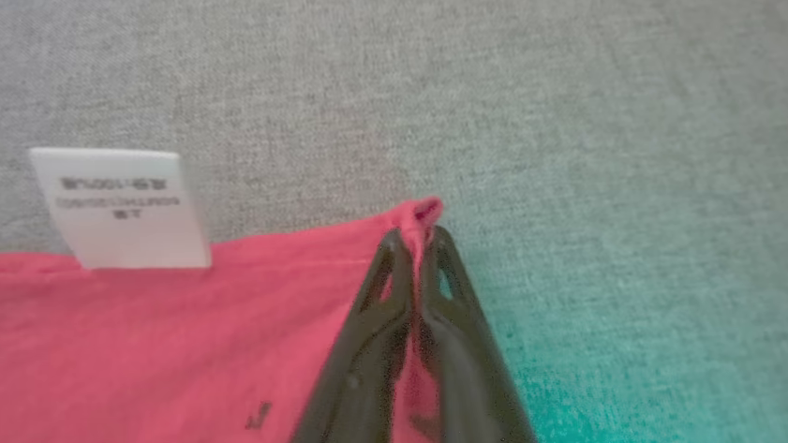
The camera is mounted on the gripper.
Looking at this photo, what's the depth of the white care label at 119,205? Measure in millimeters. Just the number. 91
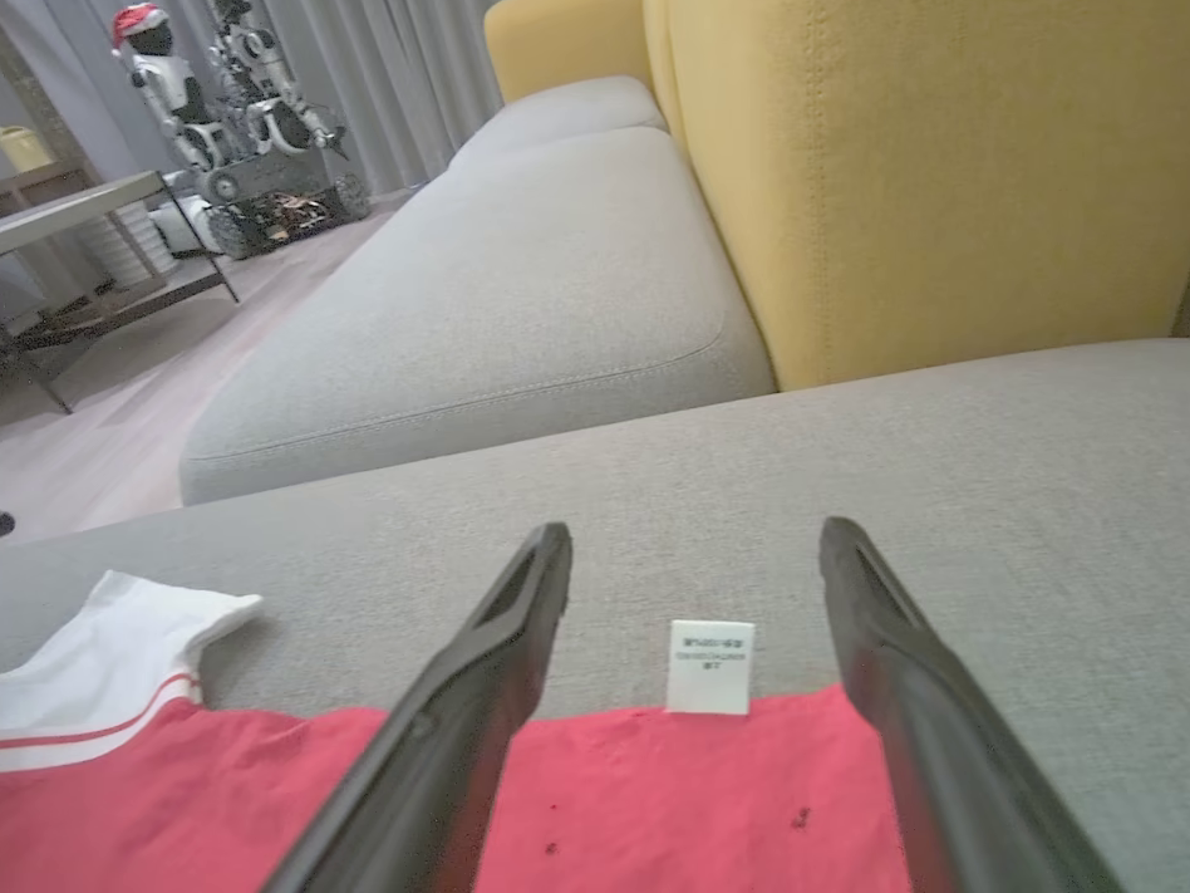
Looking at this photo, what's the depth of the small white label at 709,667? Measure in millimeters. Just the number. 205
